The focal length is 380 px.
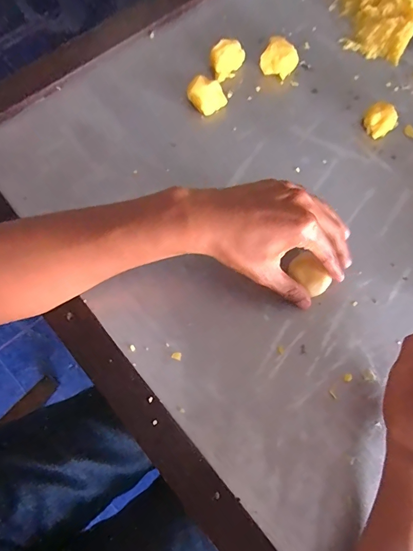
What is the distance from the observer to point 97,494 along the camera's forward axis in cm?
38.3

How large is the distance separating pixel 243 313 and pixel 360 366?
0.12 metres

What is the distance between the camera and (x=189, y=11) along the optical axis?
484mm

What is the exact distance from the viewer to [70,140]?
41.6 cm

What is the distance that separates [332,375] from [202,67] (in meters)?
0.36

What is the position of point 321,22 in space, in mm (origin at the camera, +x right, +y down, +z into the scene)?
(135, -288, 488)

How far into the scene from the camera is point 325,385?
327mm

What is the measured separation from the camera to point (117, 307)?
35.3 cm

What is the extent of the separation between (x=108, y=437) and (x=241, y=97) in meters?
0.39

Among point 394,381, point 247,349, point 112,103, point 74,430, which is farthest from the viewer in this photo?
point 112,103

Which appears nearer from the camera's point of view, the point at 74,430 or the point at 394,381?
the point at 394,381

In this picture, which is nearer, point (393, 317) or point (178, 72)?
point (393, 317)

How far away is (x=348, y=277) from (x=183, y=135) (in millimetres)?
224

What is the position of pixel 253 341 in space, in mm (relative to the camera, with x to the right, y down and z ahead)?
(43, 62, 343)

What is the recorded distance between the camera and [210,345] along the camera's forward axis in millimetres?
342

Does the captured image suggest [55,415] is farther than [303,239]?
Yes

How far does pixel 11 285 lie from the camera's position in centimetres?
30.1

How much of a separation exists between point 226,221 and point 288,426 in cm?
17.8

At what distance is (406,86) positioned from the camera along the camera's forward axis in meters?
0.46

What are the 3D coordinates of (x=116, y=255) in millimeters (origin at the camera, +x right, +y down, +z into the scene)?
(-71, -13, 309)

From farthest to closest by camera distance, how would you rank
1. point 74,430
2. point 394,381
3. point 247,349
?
point 74,430
point 247,349
point 394,381

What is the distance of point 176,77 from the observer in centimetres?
45.7

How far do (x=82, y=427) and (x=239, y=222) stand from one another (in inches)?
10.69
